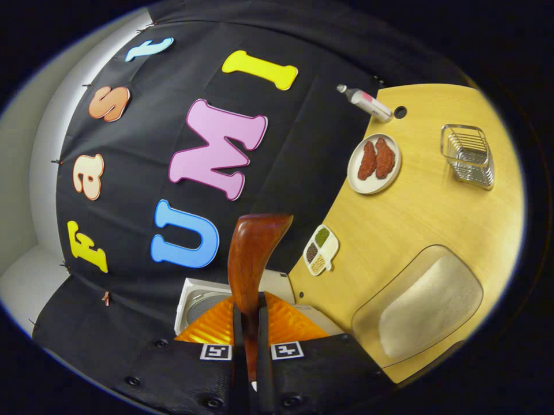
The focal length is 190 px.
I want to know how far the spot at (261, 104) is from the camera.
The camera is 58.2 centimetres from the spot at (261, 104).

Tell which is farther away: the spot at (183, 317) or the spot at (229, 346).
Looks like the spot at (183, 317).

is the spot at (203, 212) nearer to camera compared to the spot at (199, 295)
Nope.

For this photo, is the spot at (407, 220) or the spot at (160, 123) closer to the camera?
the spot at (407, 220)

